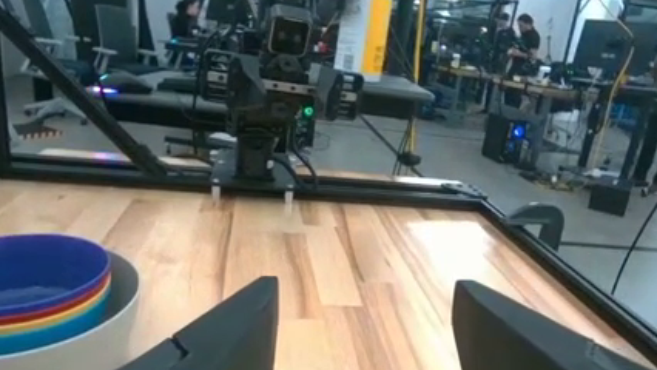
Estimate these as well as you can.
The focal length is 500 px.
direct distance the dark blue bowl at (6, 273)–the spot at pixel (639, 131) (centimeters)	480
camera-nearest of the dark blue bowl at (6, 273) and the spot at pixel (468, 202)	dark blue bowl at (6, 273)
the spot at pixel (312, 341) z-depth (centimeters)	42
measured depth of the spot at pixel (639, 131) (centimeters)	420
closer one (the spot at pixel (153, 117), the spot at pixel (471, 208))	spot at pixel (471, 208)
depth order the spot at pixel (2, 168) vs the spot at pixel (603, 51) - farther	spot at pixel (603, 51)
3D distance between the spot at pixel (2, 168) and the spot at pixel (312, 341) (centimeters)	55
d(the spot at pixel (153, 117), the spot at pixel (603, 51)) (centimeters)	427
